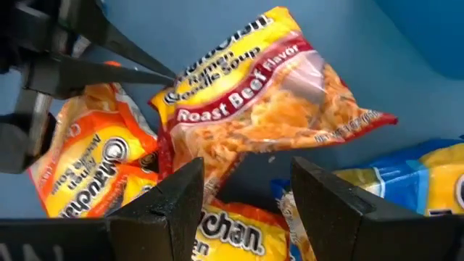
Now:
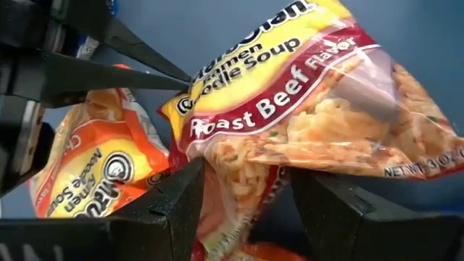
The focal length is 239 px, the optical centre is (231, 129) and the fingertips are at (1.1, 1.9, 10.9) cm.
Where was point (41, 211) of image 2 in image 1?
[45, 191]
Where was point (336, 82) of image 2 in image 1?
[284, 79]
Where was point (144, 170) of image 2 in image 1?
[138, 151]
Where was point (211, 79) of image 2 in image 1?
[197, 81]
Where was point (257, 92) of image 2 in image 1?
[230, 89]
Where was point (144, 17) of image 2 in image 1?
[131, 17]
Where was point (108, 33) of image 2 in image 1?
[107, 39]
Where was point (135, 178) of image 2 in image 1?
[130, 158]
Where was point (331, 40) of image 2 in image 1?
[282, 47]
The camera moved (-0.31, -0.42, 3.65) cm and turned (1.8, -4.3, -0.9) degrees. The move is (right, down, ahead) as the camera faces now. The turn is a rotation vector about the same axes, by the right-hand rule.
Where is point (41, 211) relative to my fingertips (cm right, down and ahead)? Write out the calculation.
In image 1: (45, 191)
Lens distortion: small
With the camera's turn undone = (45, 191) rotated by (-1.8, 4.3, 0.9) degrees = (70, 193)
Parallax in x = 70 − 41 = 29 px
Pixels from centre = 70 − 231 = -161 px
Depth = (focal length × move right − pixels from centre × move ahead) / parallax = (239 × (-0.31) − (-161) × 3.65) / 29 = (-74.09 − (-587.65)) / 29 = 513.56 / 29 = 17.7 cm
Right of the camera = (x − centre x) × depth / focal length = (41 − 231) × 17.7 / 239 = -14.1 cm
Down from the camera = (y − centre y) × depth / focal length = (211 − 129) × 17.7 / 239 = 6.1 cm
Offset = (right, down, depth) − fingertips = (-14.1, 6.1, 17.7) − (1.1, 1.9, 10.9) = (-15.2, 4.2, 6.8) cm
Between the fingers? no
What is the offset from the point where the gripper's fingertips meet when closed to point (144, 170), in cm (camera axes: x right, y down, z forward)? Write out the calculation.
In image 1: (138, 151)
Lens distortion: small
With the camera's turn undone = (138, 151) rotated by (-1.8, 4.3, 0.9) degrees = (157, 157)
Parallax in x = 157 − 144 = 13 px
Pixels from centre = 157 − 231 = -74 px
Depth = (focal length × move right − pixels from centre × move ahead) / parallax = (239 × (-0.31) − (-74) × 3.65) / 13 = (-74.09 − (-270.1)) / 13 = 196.01 / 13 = 15.1 cm
Right of the camera = (x − centre x) × depth / focal length = (144 − 231) × 15.1 / 239 = -5.5 cm
Down from the camera = (y − centre y) × depth / focal length = (170 − 129) × 15.1 / 239 = 2.6 cm
Offset = (right, down, depth) − fingertips = (-5.5, 2.6, 15.1) − (1.1, 1.9, 10.9) = (-6.6, 0.7, 4.2) cm
Between the fingers? no
